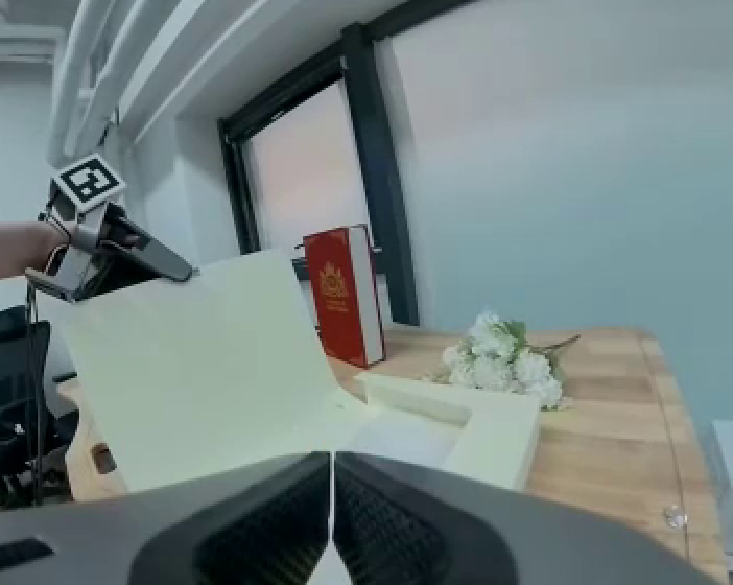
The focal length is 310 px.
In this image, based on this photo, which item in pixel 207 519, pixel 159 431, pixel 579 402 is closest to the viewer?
pixel 207 519

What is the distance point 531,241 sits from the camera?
0.939 meters

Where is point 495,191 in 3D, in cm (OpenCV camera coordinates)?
(41.7, -32.2, 96.4)

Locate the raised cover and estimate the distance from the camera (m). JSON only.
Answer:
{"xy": [203, 362], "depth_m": 0.338}

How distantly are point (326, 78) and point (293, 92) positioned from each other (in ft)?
0.594

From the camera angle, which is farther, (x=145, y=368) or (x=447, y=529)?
(x=145, y=368)

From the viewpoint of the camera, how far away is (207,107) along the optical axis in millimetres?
1323

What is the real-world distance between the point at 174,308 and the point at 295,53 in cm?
124.6

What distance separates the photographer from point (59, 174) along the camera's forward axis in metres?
0.238

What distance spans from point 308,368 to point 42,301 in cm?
218.4

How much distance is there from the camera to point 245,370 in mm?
372

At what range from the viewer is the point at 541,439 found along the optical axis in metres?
0.317

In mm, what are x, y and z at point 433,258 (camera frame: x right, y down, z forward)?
(242, -124, 1137)

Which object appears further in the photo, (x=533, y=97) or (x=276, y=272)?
(x=533, y=97)

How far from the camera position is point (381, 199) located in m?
1.104

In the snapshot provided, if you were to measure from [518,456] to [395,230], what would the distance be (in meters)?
0.946

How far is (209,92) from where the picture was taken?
1.198m

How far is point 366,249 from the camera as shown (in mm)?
576
